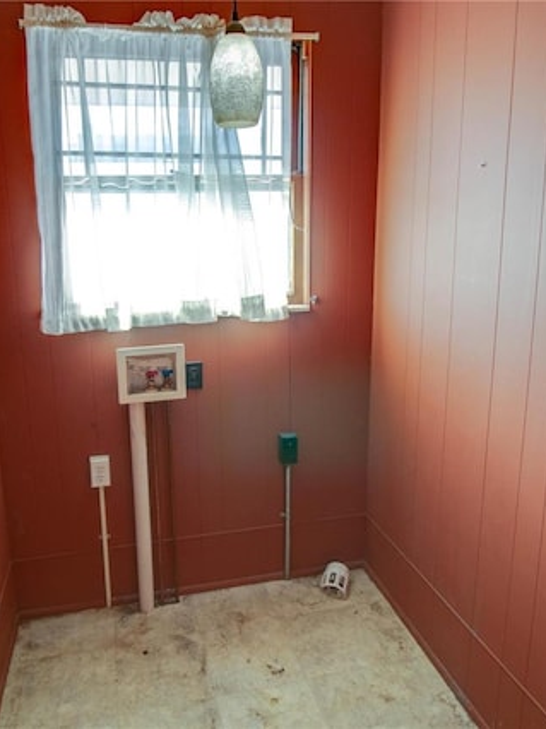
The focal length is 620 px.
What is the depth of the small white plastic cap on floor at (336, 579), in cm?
263.9
